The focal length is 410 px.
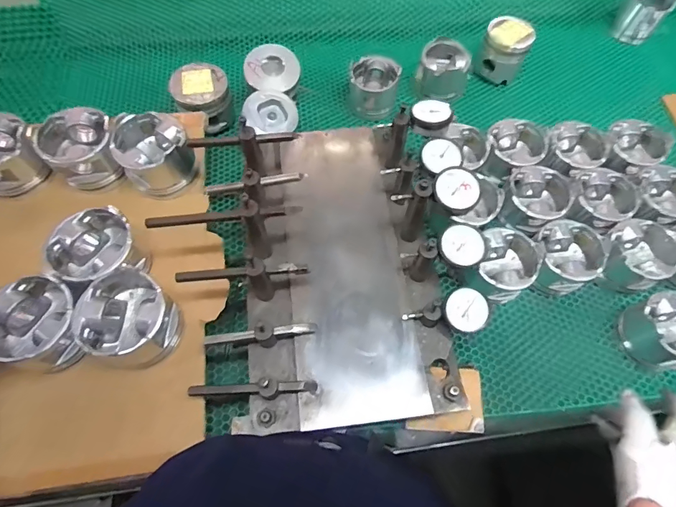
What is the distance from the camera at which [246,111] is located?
70.3cm

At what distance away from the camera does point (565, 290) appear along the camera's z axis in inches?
26.60

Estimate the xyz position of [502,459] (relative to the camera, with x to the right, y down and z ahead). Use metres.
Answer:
(0.437, 0.545, 1.092)

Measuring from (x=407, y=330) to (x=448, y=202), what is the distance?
16.1 cm

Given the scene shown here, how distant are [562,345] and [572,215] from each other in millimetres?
222

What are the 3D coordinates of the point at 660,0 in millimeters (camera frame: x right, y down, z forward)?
(740, -580, 944)

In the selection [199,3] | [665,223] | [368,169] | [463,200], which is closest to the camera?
[463,200]

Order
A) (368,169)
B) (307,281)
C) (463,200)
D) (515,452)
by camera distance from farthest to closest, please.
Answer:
(515,452)
(368,169)
(307,281)
(463,200)

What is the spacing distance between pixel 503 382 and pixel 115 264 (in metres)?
0.56

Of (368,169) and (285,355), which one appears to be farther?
(368,169)

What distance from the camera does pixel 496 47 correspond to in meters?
0.83

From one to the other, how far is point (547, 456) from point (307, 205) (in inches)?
36.99

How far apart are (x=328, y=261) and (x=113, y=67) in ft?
2.55

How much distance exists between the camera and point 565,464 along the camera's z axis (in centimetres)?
102.2

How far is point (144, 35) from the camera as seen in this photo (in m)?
0.92

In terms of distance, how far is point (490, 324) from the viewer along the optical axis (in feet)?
2.14

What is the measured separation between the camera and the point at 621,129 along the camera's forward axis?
0.76 meters

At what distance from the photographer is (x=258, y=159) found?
0.56m

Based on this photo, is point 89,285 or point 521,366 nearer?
point 89,285

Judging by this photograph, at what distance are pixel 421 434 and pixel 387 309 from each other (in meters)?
0.20

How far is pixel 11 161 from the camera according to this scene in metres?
0.56

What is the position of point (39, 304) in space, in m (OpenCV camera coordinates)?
(-0.367, 0.063, 0.505)

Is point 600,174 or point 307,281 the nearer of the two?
point 307,281
